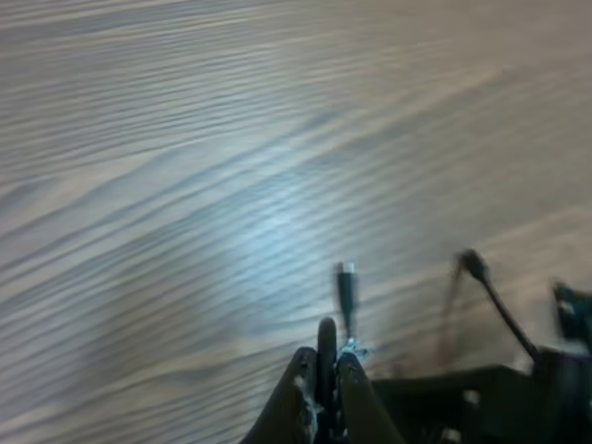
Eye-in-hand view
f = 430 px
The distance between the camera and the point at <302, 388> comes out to 2.9 inches.
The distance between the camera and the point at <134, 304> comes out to 9.9 inches.
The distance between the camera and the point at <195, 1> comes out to 11.2 inches.
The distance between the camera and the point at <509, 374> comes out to 6.8 inches.
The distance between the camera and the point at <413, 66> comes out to 12.2 inches.
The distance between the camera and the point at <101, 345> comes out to 9.7 inches.
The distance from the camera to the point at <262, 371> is 10.3 inches.
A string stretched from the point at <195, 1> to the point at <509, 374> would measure 11.0 inches.
